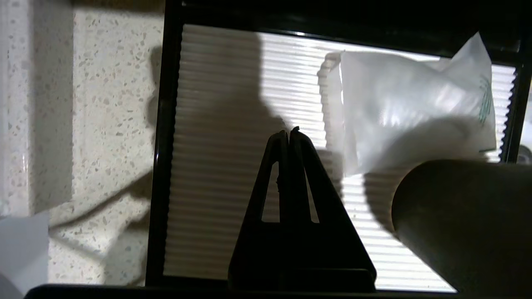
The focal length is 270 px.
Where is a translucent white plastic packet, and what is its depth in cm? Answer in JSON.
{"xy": [412, 113], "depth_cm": 14.0}
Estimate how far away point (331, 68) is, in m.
0.147
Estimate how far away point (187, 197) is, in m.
0.151
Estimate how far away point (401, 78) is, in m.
0.138
